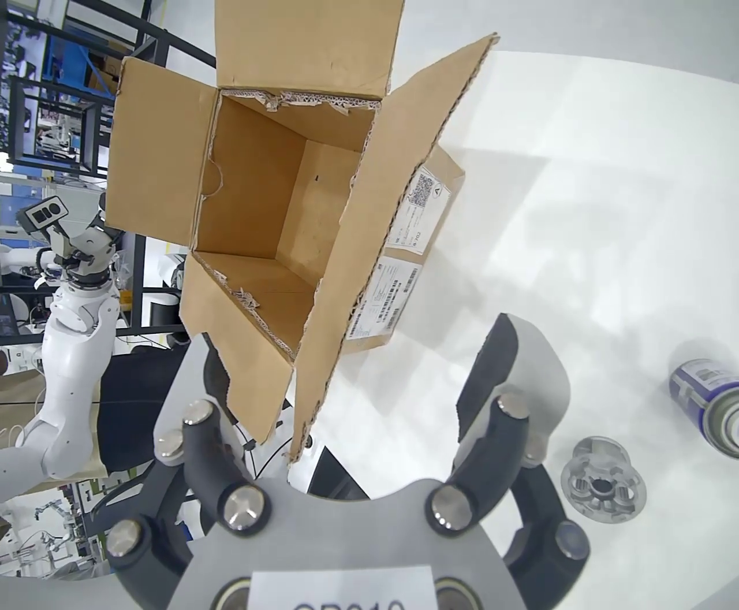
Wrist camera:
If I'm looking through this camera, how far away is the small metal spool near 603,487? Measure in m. 0.204 metres.
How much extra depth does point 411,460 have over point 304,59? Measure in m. 0.139 metres.
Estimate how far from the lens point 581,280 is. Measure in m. 0.249 metres.
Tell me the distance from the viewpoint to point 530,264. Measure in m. 0.275 metres.
